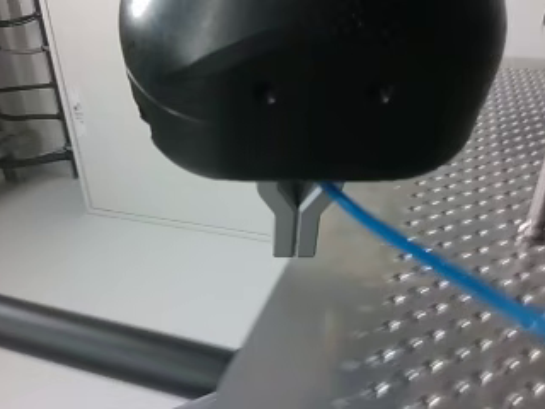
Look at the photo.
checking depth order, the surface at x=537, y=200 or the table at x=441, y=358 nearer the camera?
The table at x=441, y=358.
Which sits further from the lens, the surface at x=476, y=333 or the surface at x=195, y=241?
The surface at x=195, y=241.
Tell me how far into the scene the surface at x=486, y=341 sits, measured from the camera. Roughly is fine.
24 cm.
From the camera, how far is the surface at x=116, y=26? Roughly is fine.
138 cm.
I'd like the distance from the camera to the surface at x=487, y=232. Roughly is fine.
32 cm.
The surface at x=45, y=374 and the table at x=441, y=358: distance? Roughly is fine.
110 cm.
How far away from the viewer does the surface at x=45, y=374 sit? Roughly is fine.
111 cm.
